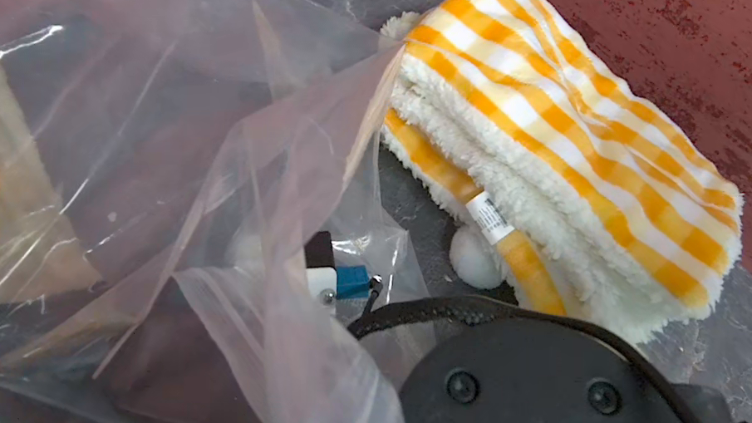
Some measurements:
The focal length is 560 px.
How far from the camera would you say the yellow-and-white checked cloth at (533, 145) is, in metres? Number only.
0.352
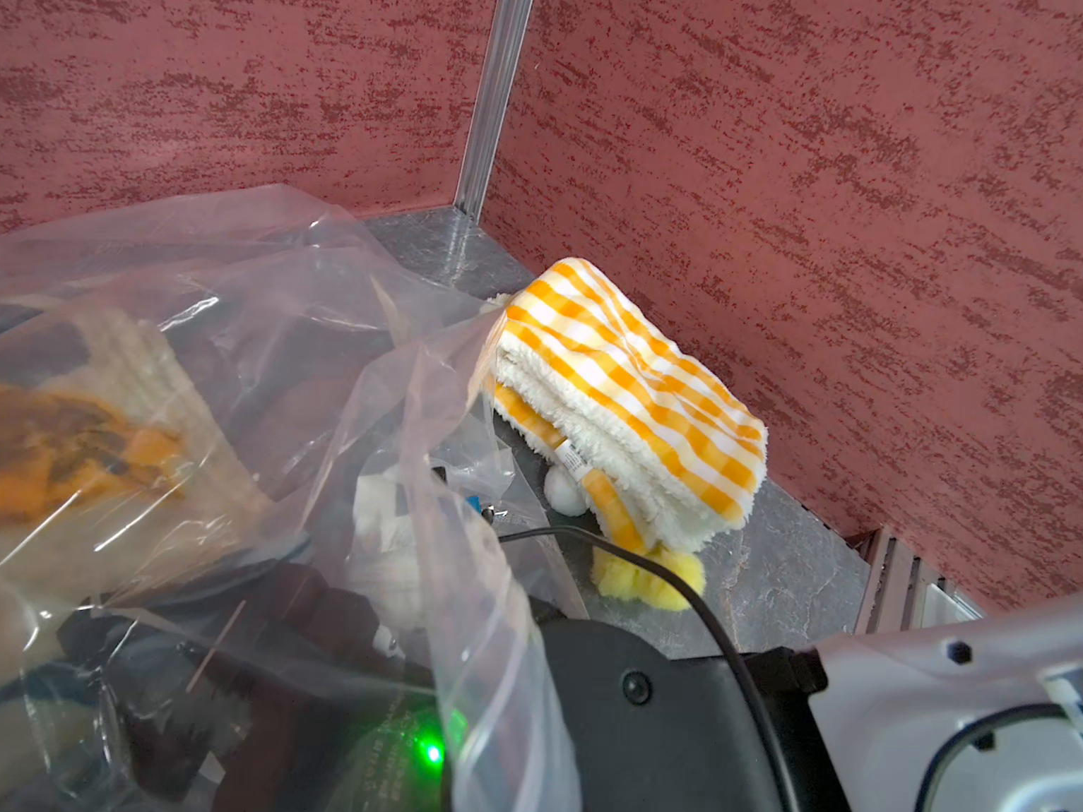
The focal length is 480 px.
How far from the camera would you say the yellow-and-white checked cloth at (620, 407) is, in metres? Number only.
0.372
